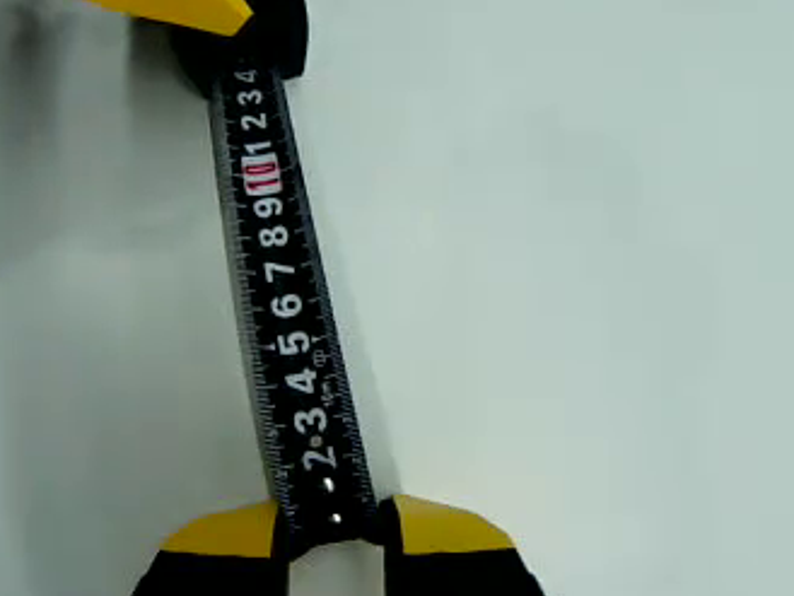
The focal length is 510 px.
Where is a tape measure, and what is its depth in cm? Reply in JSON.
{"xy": [298, 382], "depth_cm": 12.1}
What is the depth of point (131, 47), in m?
0.18
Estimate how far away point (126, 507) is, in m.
0.13
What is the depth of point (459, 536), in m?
0.09
